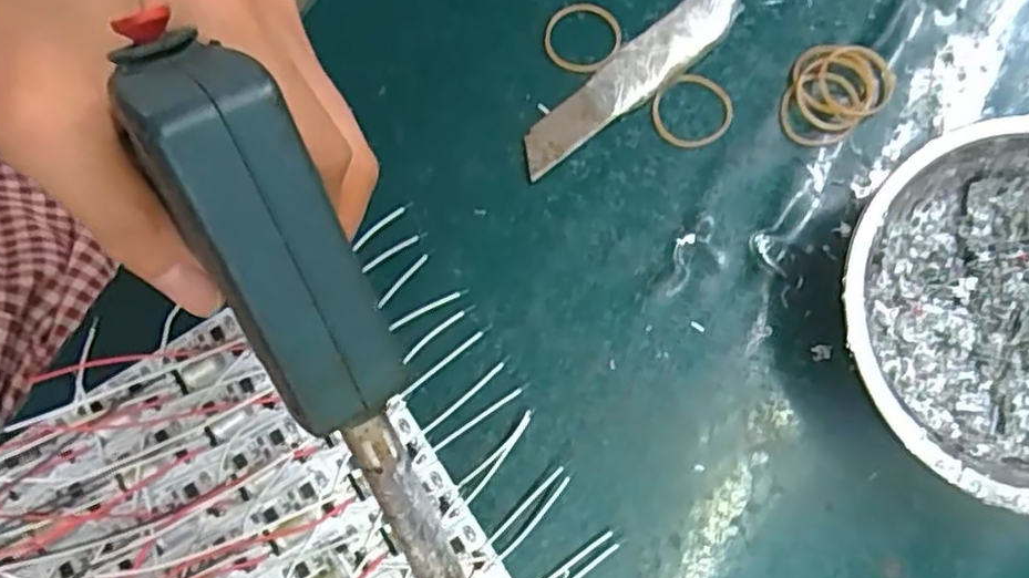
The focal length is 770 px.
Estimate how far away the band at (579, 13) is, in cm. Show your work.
Opposite edges: (541, 37), (622, 37)
Physical size: about 3.2 cm
Size in pixels = 622 - 541 = 81 px
Distance from the camera = focal length * physical size / size in pixels = 770 * 3.2 / 81 = 30.4 cm
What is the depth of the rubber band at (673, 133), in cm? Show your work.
Opposite edges: (649, 110), (734, 110)
Physical size: about 3.3 cm
Size in pixels = 734 - 649 = 85 px
Distance from the camera = focal length * physical size / size in pixels = 770 * 3.3 / 85 = 29.9 cm
